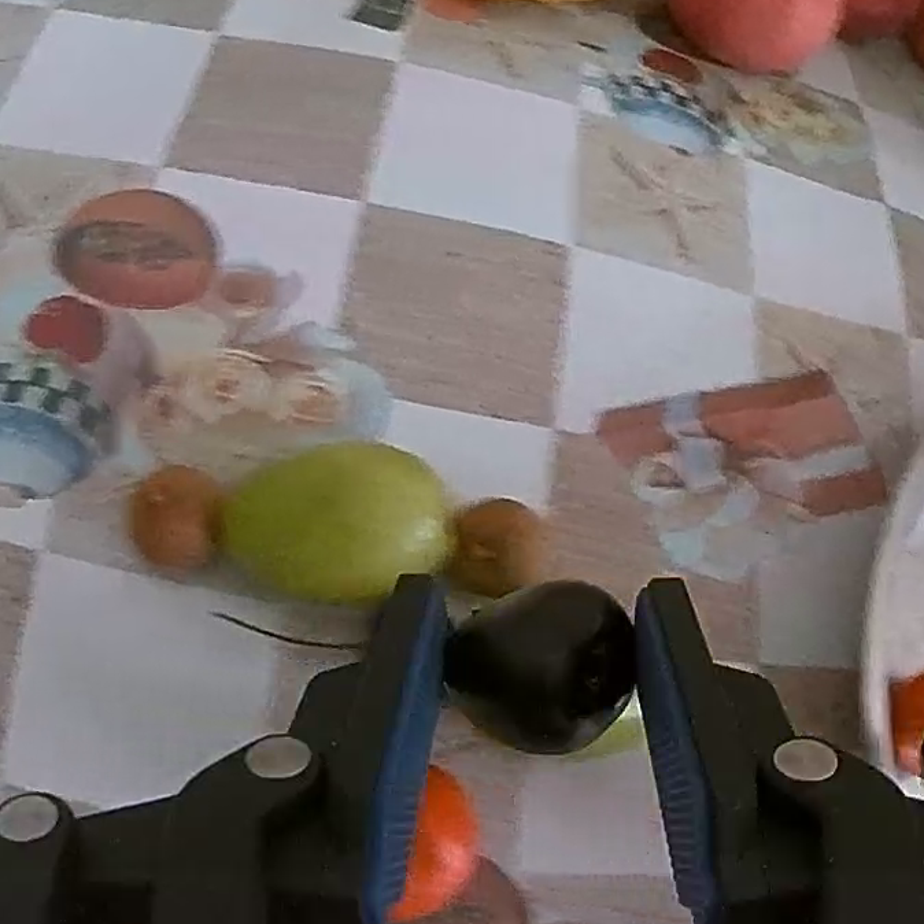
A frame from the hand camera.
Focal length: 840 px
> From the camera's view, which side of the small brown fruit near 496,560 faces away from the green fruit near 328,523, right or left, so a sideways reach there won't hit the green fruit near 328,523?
right
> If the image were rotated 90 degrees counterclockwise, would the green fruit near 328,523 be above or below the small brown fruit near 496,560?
below
